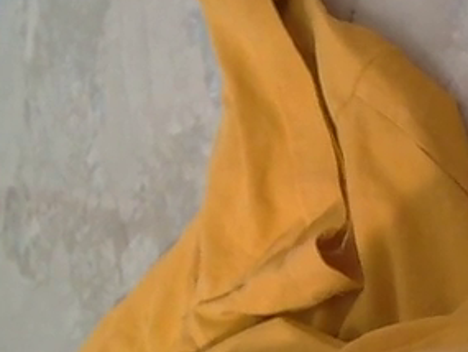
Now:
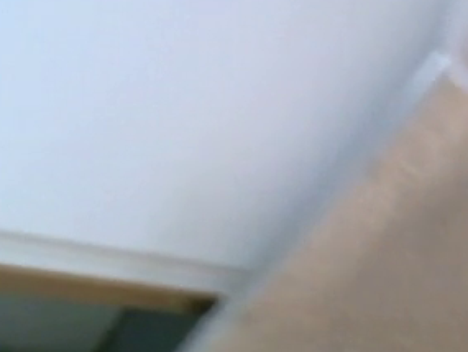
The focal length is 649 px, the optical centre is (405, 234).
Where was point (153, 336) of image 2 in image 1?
out of view
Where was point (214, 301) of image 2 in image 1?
out of view
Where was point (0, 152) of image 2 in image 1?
out of view
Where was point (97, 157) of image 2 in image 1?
out of view
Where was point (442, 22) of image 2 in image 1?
out of view
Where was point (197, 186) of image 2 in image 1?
out of view
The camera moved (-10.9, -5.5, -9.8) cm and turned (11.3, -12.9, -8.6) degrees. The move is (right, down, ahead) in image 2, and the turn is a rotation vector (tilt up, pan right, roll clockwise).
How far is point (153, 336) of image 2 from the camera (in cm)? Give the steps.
In image 1: out of view, so can't triangulate
Estimated depth ≈ 312.5 cm
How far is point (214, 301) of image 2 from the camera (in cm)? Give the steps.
In image 1: out of view, so can't triangulate
Estimated depth ≈ 95.0 cm
